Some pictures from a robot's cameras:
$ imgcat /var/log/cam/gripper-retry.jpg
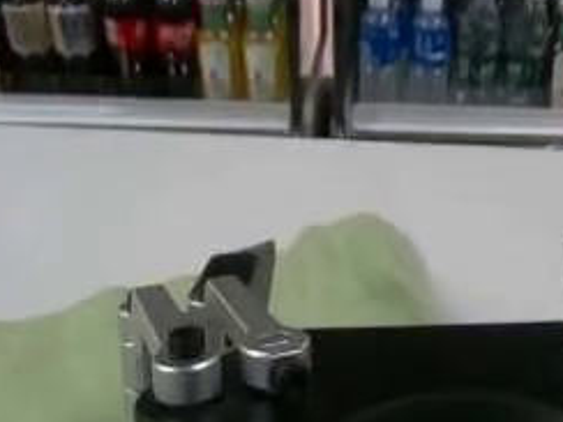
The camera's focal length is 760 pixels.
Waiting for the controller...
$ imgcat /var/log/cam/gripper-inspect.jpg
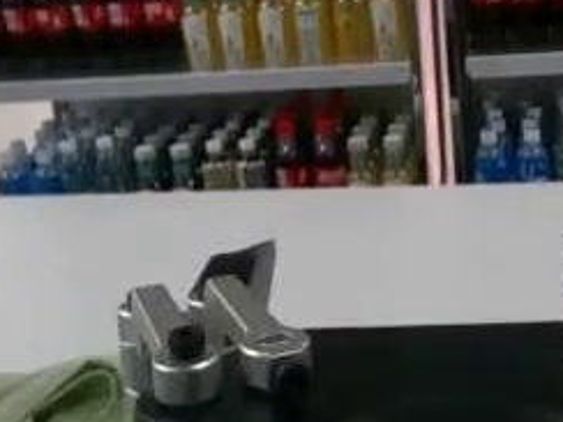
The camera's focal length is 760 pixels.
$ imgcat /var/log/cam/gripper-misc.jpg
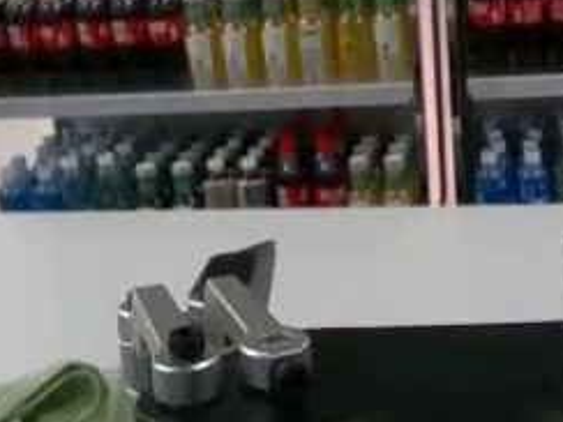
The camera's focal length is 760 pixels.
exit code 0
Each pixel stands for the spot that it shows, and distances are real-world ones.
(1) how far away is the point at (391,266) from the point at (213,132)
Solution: It's about 1288 millimetres.
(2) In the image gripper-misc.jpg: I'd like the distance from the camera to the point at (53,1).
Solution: The point at (53,1) sits about 1523 millimetres away.
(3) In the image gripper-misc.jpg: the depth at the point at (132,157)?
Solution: Looks like 1661 millimetres.
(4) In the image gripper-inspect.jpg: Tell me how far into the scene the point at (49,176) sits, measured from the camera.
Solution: About 1636 millimetres.
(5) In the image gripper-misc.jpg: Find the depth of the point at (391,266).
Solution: The point at (391,266) sits about 522 millimetres away.
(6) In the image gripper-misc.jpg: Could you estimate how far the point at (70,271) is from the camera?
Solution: Its depth is about 587 millimetres.
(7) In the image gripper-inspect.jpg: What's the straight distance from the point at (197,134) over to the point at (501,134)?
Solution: roughly 633 millimetres
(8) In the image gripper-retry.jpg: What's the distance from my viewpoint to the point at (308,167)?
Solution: Somewhere near 337 millimetres.
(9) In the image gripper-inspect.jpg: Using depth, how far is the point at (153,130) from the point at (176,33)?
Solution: Somewhere around 284 millimetres.
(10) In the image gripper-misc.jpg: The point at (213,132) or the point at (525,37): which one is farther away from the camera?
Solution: Farther: the point at (213,132)
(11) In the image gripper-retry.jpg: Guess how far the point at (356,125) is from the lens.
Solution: About 1180 millimetres.
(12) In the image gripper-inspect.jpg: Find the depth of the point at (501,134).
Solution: Close to 1404 millimetres.
